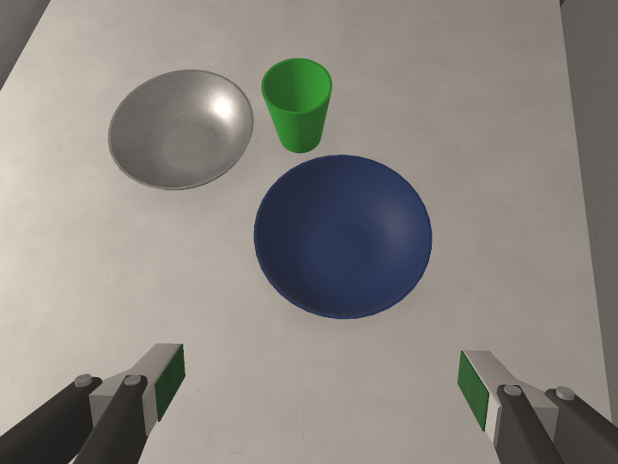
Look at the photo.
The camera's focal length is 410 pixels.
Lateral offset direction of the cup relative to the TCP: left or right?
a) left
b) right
a

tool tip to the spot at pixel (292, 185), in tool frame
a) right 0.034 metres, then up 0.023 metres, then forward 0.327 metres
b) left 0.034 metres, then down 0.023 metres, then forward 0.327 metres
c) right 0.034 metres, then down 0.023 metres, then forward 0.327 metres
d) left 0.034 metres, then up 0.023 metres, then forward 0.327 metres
d

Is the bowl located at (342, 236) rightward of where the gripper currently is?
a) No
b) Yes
b

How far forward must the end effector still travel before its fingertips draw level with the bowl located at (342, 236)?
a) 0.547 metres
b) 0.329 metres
b

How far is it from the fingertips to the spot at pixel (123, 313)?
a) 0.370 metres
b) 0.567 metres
a

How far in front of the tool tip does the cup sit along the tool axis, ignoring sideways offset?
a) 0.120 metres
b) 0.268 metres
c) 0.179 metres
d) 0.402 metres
d

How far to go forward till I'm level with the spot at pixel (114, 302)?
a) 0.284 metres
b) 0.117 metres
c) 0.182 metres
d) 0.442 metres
a

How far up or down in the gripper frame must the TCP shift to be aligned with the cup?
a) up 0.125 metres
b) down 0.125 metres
a

